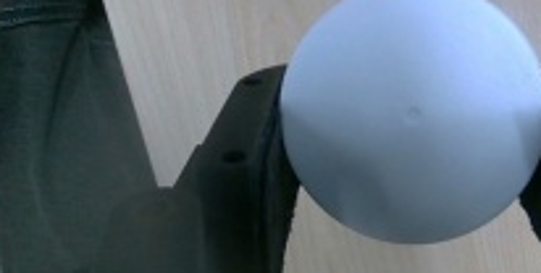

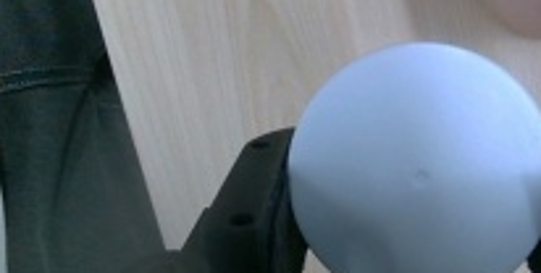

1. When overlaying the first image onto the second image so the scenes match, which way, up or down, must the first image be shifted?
down
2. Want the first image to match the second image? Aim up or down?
up
